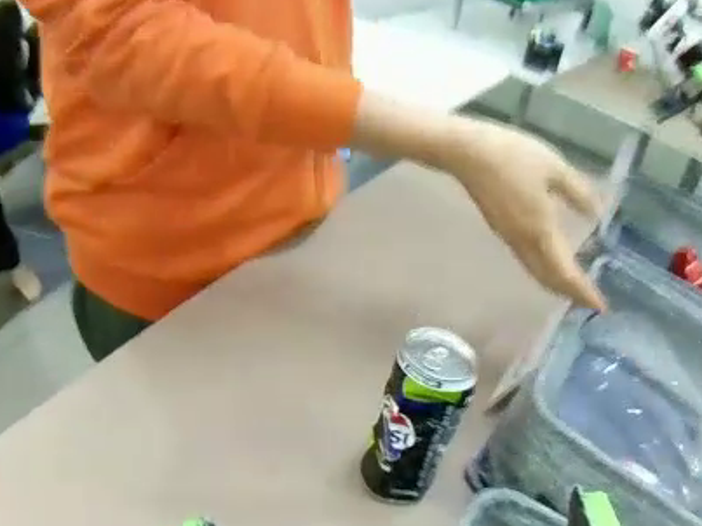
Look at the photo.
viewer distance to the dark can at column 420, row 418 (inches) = 16.7
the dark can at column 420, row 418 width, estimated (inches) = 2.2
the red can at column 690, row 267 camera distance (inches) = 27.9
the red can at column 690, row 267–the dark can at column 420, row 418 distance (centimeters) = 55.2
